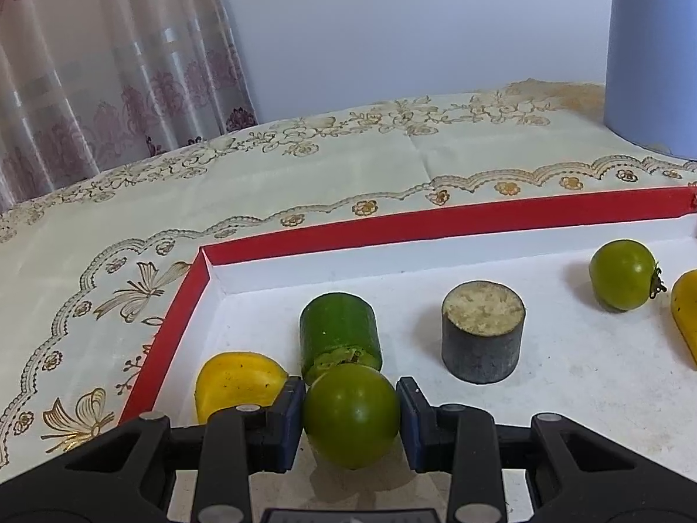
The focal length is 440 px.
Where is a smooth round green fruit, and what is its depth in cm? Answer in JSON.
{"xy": [352, 406], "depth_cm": 12.4}
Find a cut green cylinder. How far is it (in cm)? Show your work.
Location: (336, 325)
Edge pixels: (300, 342), (376, 329)
Apparent size = sqrt((376 - 300)**2 + (342 - 329)**2) = 77 px
Physical size ~ 3.1 cm
Depth = focal length * physical size / apparent size = 440 * 3.1 / 77 = 17.7 cm
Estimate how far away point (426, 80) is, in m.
1.02
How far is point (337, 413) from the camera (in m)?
0.12
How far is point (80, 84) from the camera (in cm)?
72.8
